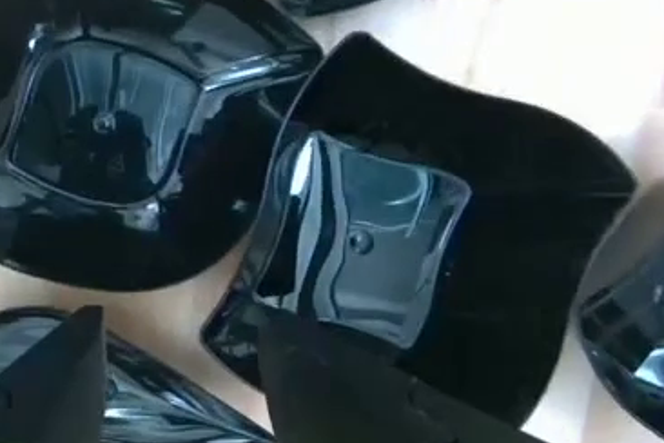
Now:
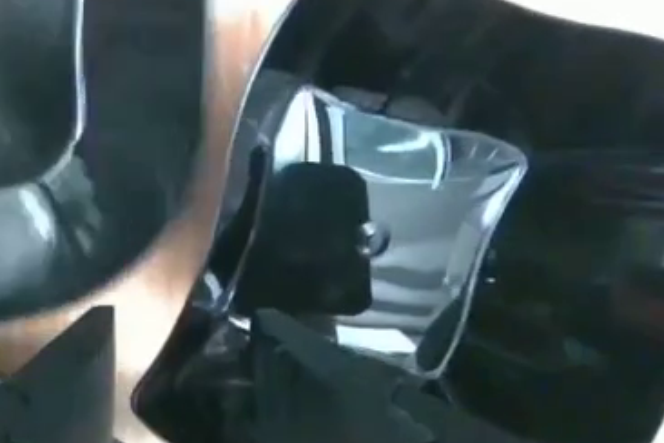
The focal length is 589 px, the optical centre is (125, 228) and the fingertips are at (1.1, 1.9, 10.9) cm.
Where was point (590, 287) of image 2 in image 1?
[513, 284]
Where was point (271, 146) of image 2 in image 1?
[289, 172]
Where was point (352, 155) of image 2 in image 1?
[347, 181]
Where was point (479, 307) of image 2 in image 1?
[439, 294]
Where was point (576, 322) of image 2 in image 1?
[503, 309]
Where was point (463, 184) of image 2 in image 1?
[426, 205]
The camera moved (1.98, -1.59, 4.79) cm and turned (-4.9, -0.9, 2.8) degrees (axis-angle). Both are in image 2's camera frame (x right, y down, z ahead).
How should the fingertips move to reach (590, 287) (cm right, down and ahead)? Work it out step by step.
In image 1: (513, 284)
Lens distortion: small
Corrected for the turn = (513, 284) rotated by (4.9, 0.9, -2.8) degrees = (526, 214)
Shift in y = 214 − 287 = -73 px
Pixels from centre = 214 − 228 = -14 px
Depth = (focal length × move down − pixels from centre × move ahead) ÷ shift = (589 × (-1.59) − (-14) × 4.79) ÷ (-73) = (-936.51 − (-67.06)) ÷ (-73) = -869.45 ÷ (-73) = 11.9 cm
Right of the camera = (x − centre x) × depth ÷ focal length = (590 − 125) × 11.9 ÷ 589 = 9.4 cm
Down from the camera = (y − centre y) × depth ÷ focal length = (287 − 228) × 11.9 ÷ 589 = 1.2 cm
Offset = (right, down, depth) − fingertips = (9.4, 1.2, 11.9) − (1.1, 1.9, 10.9) = (8.3, -0.7, 1.0) cm
Between the fingers? no
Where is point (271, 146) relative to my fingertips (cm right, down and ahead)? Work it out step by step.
In image 1: (289, 172)
Lens distortion: small
Corrected for the turn = (289, 172) rotated by (4.9, 0.9, -2.8) degrees = (297, 112)
Shift in y = 112 − 146 = -34 px
Pixels from centre = 112 − 228 = -116 px
Depth = (focal length × move down − pixels from centre × move ahead) ÷ shift = (589 × (-1.59) − (-116) × 4.79) ÷ (-34) = (-936.51 − (-555.64)) ÷ (-34) = -380.87 ÷ (-34) = 11.2 cm
Right of the camera = (x − centre x) × depth ÷ focal length = (271 − 125) × 11.2 ÷ 589 = 2.8 cm
Down from the camera = (y − centre y) × depth ÷ focal length = (146 − 228) × 11.2 ÷ 589 = -1.6 cm
Offset = (right, down, depth) − fingertips = (2.8, -1.6, 11.2) − (1.1, 1.9, 10.9) = (1.7, -3.5, 0.3) cm
Between the fingers? no
